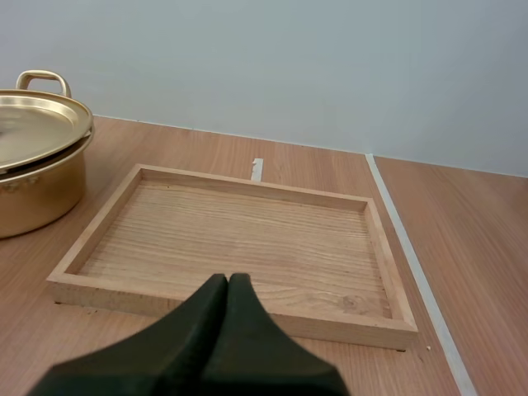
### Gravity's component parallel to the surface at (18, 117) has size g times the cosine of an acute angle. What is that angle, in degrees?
79

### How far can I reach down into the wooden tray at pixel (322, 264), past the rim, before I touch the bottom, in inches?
0.7

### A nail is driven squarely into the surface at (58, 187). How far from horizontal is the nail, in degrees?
11

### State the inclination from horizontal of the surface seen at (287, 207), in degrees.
4

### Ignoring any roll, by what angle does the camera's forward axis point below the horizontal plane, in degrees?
36

